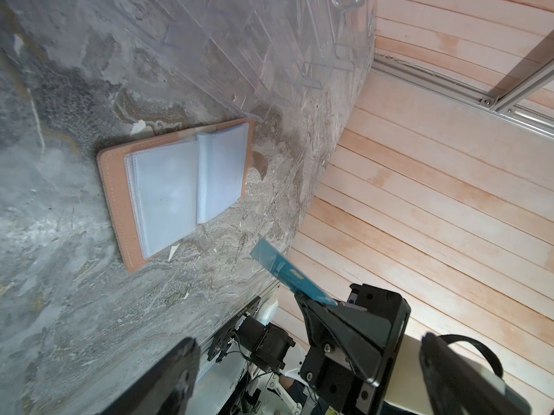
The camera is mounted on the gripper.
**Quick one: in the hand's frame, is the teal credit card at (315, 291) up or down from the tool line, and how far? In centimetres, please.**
3.2 centimeters down

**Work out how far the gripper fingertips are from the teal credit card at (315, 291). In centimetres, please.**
roughly 6.8 centimeters

